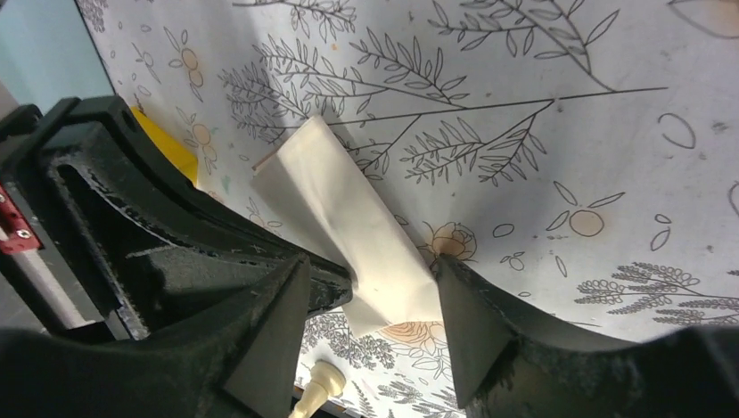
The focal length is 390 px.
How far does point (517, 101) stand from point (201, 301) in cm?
13.0

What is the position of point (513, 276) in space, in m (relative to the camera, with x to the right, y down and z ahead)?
(0.052, 0.024, 0.137)

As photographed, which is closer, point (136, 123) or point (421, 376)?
point (136, 123)

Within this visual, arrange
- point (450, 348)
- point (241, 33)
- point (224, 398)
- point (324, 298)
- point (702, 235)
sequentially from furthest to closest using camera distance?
point (324, 298)
point (241, 33)
point (450, 348)
point (702, 235)
point (224, 398)

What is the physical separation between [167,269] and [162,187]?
28 mm

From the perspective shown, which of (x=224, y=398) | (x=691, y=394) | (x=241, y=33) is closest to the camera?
(x=691, y=394)

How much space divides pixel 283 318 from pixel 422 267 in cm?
6.6

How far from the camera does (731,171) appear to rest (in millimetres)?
90

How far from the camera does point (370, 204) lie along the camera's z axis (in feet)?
0.501

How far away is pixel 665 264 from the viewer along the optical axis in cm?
10.8

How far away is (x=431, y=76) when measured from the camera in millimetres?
117

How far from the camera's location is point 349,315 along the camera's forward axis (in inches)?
7.72

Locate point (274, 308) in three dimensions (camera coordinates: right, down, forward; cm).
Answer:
(-2.5, 2.6, 10.0)

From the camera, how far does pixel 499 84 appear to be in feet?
0.354

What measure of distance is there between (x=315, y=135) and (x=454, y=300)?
3.15 inches

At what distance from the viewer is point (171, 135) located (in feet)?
0.680

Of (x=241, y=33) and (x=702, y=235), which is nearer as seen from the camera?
(x=702, y=235)

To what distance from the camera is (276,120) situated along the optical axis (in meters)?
0.161

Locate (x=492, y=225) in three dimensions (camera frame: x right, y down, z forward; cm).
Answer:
(4.2, 0.6, 13.2)

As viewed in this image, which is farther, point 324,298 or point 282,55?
point 324,298

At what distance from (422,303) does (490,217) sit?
54 millimetres

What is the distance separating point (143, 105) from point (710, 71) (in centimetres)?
23.3

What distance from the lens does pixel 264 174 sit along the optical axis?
18.1cm
